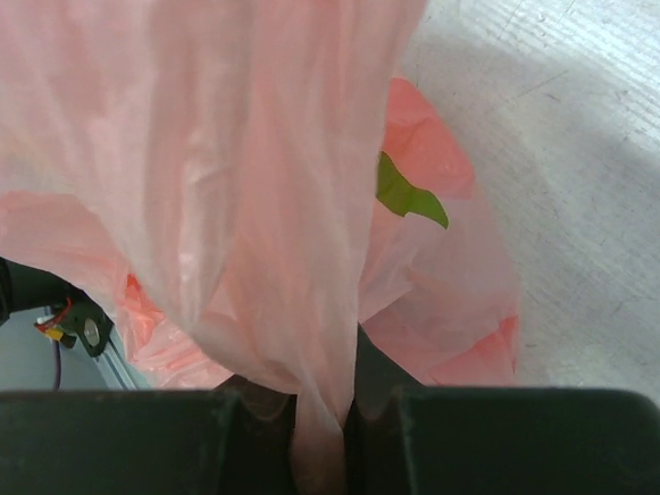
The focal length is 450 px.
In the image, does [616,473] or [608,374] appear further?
[608,374]

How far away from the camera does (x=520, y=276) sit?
203 mm

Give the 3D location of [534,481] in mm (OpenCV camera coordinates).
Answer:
(13, 15, 28)

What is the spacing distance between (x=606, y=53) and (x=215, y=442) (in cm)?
20.6

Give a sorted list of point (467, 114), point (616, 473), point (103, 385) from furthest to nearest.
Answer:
point (103, 385)
point (467, 114)
point (616, 473)

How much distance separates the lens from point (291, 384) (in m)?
0.080

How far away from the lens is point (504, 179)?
0.204 metres

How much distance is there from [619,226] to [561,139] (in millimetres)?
43

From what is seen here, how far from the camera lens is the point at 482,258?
0.203 meters

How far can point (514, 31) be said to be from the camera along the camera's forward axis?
0.640 ft

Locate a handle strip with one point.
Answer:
(283, 210)

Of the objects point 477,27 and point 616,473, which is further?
point 477,27

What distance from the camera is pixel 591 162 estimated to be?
0.182 meters

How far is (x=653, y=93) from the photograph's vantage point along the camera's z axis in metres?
0.167

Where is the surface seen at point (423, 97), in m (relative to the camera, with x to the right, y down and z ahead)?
(0.046, -0.075, 0.223)

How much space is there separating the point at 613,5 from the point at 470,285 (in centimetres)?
12.2

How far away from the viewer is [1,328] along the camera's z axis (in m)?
0.689

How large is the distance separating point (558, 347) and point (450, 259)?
0.063 m
